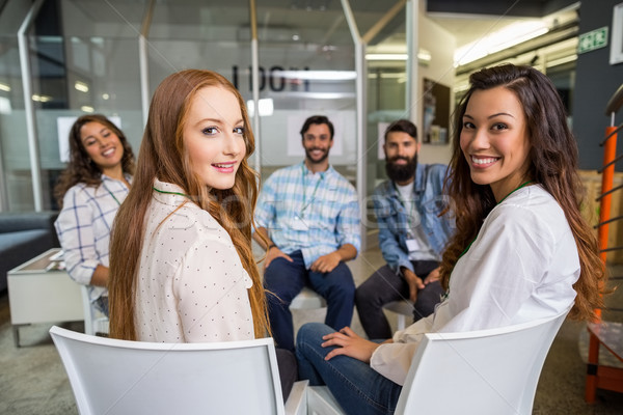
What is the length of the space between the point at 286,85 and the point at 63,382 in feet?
10.3

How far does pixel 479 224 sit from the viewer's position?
1.03m

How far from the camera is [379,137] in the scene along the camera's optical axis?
4098 millimetres

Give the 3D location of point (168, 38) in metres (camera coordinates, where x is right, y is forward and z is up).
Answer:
(-1.44, 3.90, 1.70)

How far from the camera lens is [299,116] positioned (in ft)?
13.0

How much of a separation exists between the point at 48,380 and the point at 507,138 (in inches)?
80.7

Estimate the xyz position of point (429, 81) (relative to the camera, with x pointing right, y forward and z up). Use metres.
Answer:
(1.29, 4.26, 1.38)

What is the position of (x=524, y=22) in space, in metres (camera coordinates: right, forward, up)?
(2.50, 4.55, 2.17)

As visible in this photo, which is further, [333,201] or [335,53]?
[335,53]

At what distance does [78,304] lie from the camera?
2070mm

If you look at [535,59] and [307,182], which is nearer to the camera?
[307,182]

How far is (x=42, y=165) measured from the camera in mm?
3881

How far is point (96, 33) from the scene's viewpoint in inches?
156

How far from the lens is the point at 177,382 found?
0.53 metres

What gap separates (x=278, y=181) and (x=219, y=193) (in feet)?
4.12

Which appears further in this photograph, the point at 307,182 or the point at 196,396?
the point at 307,182

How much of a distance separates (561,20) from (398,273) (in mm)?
4341

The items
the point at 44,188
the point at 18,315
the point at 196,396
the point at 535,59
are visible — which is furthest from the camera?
the point at 535,59

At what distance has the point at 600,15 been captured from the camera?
9.86 feet

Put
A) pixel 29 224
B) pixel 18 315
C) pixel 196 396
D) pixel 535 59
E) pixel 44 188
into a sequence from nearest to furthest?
pixel 196 396, pixel 18 315, pixel 29 224, pixel 44 188, pixel 535 59

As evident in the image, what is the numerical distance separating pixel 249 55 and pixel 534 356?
3.87m

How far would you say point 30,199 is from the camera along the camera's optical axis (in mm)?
3908

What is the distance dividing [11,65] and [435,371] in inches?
187
